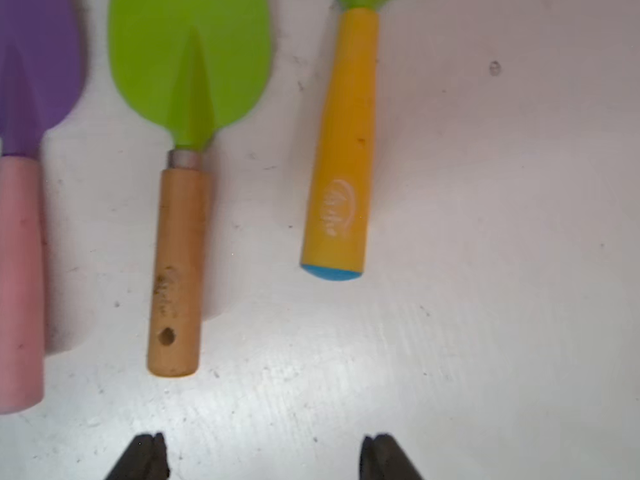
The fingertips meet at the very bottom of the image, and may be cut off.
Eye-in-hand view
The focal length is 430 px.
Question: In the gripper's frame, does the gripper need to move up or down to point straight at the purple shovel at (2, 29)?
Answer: You'd move up.

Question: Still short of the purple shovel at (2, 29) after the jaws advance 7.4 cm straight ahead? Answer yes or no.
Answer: yes

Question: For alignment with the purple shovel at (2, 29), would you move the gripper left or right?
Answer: That's left.

